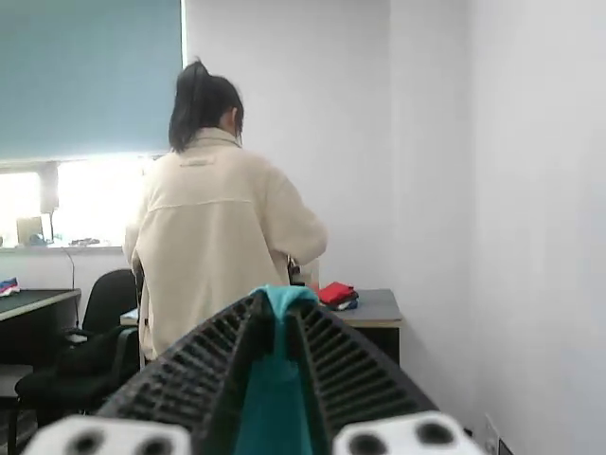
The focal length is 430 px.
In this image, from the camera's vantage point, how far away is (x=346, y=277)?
6.287 feet

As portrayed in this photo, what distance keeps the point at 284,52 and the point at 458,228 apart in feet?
3.496

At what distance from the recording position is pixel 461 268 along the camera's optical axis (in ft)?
5.662

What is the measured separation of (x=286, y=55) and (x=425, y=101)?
642 millimetres

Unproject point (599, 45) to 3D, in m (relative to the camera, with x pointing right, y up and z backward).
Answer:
(0.628, 0.369, -0.887)

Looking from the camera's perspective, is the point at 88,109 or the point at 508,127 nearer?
the point at 508,127

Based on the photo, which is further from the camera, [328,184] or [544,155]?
[328,184]

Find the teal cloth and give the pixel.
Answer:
(276, 379)

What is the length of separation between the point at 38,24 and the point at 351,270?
1.995 meters

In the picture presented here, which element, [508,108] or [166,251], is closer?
[166,251]

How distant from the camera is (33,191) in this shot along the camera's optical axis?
2.257 meters

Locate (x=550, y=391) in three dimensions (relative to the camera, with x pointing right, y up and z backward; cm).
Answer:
(64.7, -43.2, -109.9)

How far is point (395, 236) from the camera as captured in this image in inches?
71.62

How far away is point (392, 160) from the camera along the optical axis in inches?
72.41

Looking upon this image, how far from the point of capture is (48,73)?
2182mm

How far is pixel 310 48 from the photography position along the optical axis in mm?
1887

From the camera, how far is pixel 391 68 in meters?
1.813

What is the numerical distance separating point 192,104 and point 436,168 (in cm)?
108.4
